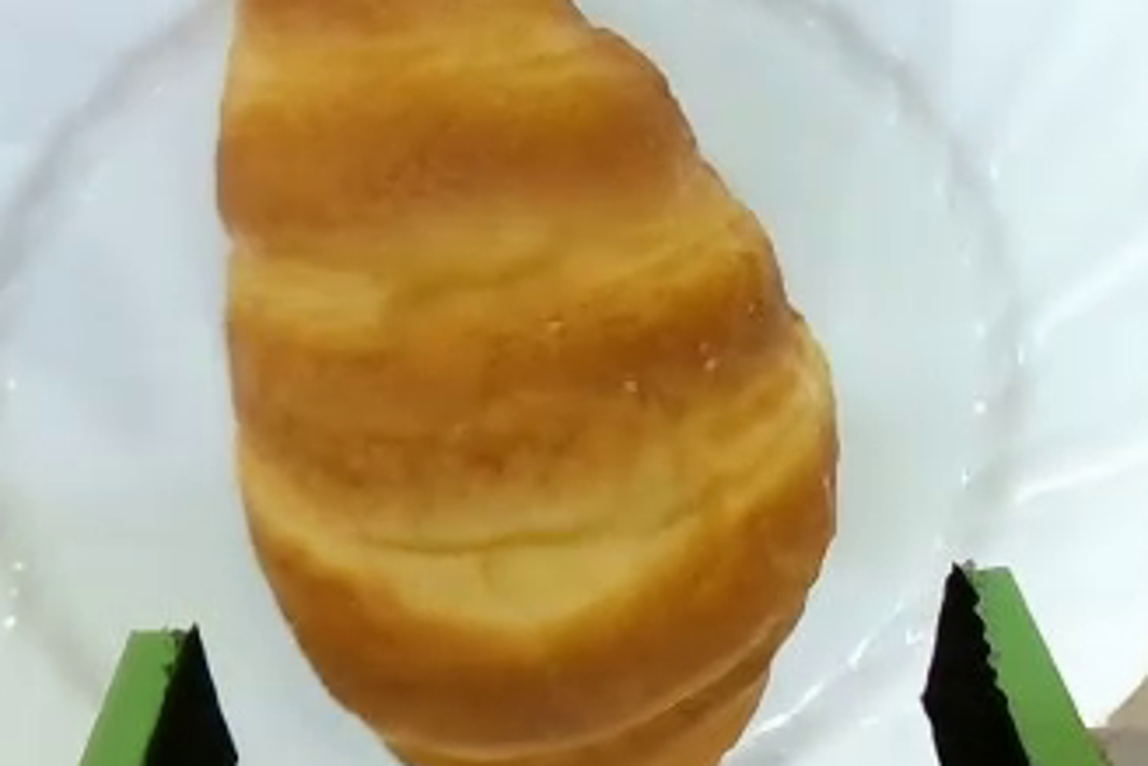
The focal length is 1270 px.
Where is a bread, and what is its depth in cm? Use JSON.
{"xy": [533, 403], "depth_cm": 12.2}
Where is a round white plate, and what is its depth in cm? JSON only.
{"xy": [915, 5], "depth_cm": 14.2}
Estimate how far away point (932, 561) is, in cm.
17.5
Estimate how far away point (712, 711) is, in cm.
14.8
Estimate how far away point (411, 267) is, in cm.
12.2
